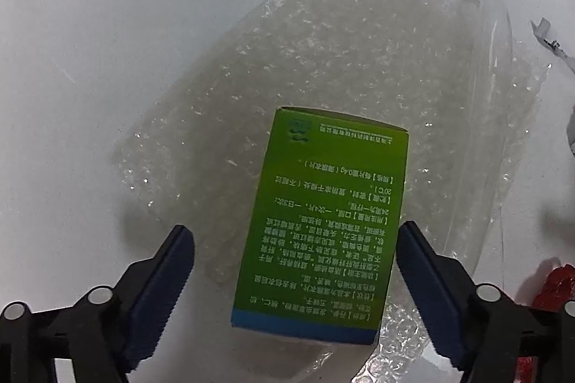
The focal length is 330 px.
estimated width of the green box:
4.6 centimetres.
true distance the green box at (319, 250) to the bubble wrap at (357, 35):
13.3 centimetres.
